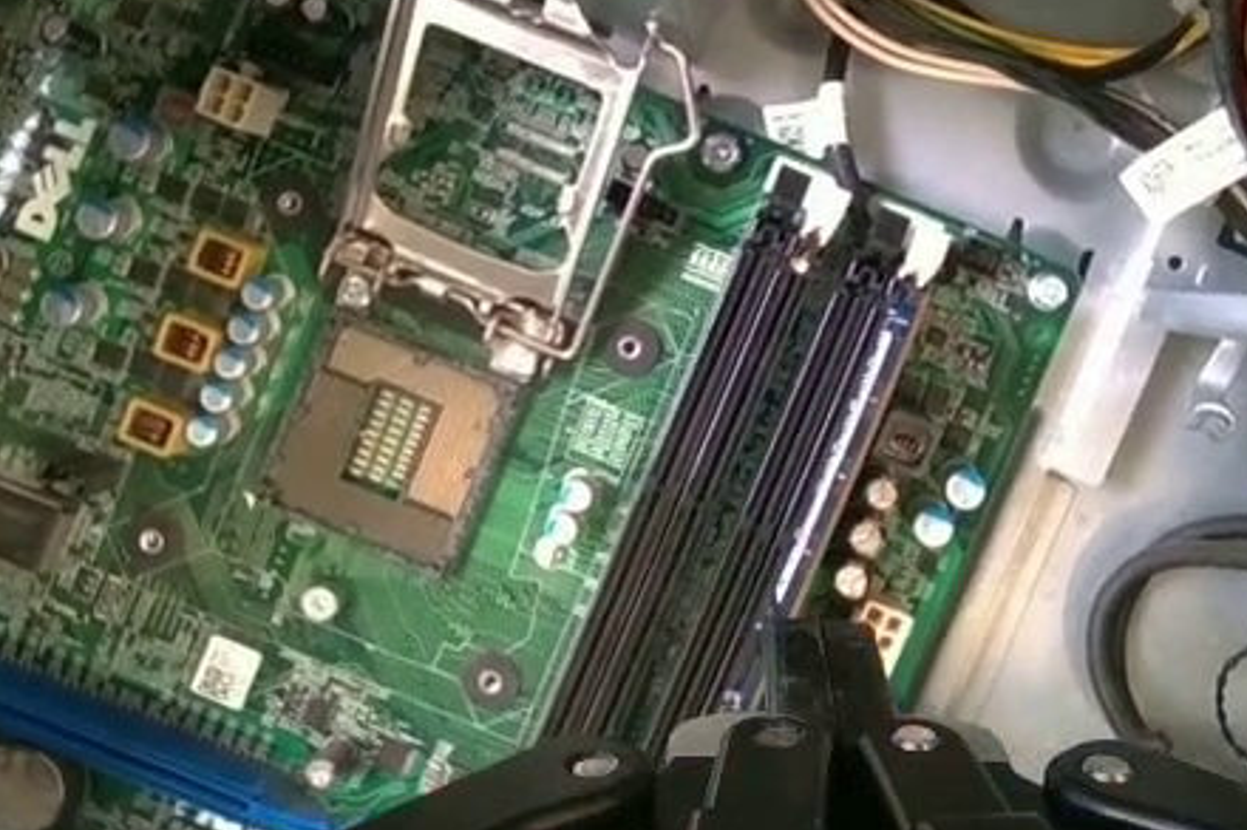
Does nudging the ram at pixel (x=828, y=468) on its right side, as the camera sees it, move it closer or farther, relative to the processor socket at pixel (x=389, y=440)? Closer
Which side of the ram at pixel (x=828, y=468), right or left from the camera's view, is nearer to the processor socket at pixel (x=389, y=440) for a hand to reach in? Left
